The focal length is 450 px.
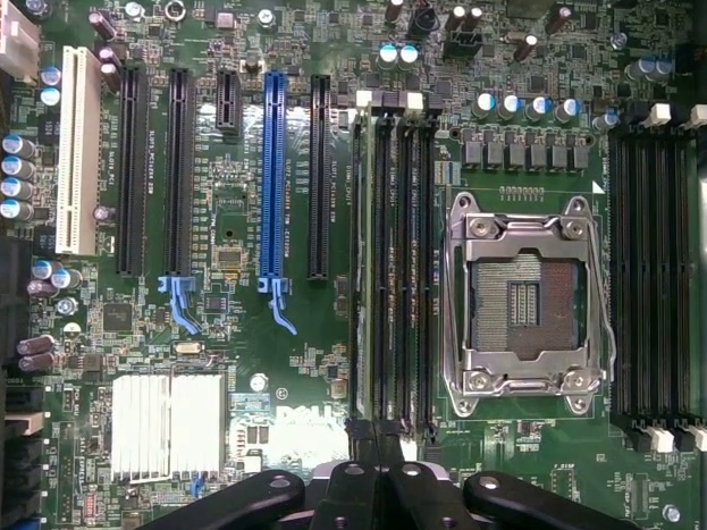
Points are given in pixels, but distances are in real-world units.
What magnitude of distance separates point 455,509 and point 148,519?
0.562ft

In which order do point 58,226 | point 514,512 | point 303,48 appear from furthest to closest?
1. point 303,48
2. point 58,226
3. point 514,512

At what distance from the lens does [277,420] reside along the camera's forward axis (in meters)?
0.200

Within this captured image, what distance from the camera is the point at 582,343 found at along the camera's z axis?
21.1 cm

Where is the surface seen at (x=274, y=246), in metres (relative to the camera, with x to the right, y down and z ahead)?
(-0.035, -0.008, 0.197)

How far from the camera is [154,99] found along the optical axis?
201 mm

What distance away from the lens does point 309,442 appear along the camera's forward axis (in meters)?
0.201

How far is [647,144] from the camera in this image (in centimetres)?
21.6

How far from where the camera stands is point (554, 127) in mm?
217

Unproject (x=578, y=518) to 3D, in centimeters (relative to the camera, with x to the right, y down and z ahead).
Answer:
(4.1, 4.6, 8.0)

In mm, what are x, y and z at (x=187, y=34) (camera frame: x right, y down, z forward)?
(-76, -106, 204)

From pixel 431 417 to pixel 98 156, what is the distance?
190mm

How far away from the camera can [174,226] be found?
19.8 centimetres

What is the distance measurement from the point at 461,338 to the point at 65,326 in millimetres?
177

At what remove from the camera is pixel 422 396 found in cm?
20.4

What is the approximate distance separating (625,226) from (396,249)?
0.113m

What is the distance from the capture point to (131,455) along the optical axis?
0.186m

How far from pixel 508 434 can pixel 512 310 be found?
58 millimetres

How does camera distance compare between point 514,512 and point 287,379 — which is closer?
point 514,512

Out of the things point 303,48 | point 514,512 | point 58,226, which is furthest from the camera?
point 303,48

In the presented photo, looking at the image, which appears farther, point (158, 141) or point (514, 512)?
point (158, 141)

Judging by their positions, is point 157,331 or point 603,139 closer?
point 157,331

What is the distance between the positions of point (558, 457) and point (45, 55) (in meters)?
0.301
